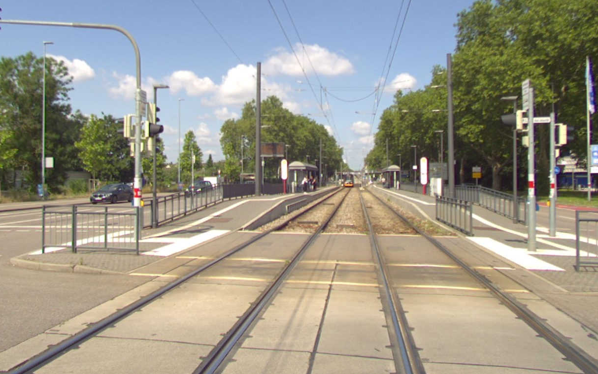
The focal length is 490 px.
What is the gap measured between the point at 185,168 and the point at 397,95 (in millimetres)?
31829

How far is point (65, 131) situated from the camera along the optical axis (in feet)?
193

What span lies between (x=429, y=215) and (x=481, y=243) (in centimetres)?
896

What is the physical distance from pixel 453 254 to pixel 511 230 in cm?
703

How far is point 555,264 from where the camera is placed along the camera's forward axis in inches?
377

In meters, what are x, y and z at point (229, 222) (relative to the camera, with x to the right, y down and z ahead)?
(-2.47, 1.21, 17.12)

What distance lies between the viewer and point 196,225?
16541 mm

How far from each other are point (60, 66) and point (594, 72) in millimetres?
55794

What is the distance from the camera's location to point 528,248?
468 inches

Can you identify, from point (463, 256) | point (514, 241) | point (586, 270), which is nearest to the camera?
point (586, 270)

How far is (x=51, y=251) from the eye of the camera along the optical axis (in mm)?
10547

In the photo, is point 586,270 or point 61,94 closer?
point 586,270

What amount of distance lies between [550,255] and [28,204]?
109 feet

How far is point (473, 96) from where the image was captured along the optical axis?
51314 mm

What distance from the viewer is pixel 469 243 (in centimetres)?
1256

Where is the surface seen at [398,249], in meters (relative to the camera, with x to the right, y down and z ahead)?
(2.17, 1.33, 11.20)

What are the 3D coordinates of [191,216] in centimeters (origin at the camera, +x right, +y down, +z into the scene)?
(-424, 113, 1908)

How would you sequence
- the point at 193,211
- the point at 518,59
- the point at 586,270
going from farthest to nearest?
the point at 518,59 > the point at 193,211 > the point at 586,270

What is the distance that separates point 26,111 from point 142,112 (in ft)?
162

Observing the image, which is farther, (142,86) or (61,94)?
(61,94)

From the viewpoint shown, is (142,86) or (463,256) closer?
(463,256)

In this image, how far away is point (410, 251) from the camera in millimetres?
10871

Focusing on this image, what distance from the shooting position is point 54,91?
5456 centimetres
